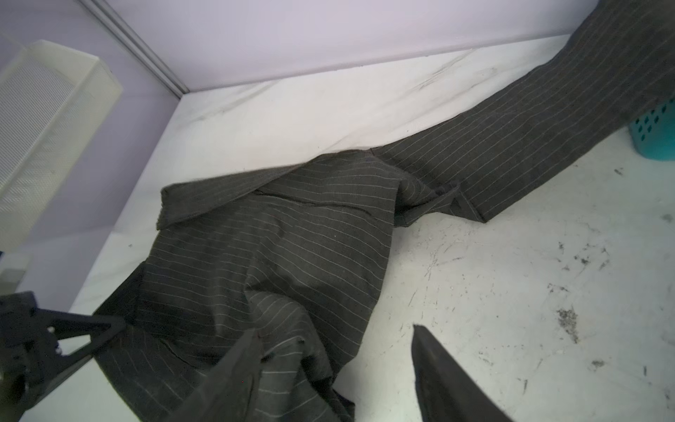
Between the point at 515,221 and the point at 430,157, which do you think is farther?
the point at 430,157

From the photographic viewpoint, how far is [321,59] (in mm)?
497

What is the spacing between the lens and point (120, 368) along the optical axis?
9.71 inches

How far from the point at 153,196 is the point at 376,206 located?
49.0 cm

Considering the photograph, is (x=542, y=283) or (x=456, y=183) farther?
(x=456, y=183)

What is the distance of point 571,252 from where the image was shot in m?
0.25

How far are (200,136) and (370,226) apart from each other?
1.503ft

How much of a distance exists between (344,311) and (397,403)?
97mm

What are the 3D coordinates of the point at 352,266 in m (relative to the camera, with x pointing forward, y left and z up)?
(0.297, -0.023, -0.071)

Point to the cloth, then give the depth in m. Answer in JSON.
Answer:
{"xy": [273, 237], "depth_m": 0.369}

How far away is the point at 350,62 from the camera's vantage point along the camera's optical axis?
483mm

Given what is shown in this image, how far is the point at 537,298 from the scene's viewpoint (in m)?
0.24

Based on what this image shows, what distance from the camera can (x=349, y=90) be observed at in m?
0.45

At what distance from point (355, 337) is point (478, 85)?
38.0 cm

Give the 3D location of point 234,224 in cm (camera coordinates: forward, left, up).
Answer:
(40.4, 16.9, -3.1)

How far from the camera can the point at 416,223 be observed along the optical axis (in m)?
0.31

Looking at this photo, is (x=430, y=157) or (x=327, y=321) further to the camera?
(x=430, y=157)

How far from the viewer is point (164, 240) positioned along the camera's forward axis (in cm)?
43.9
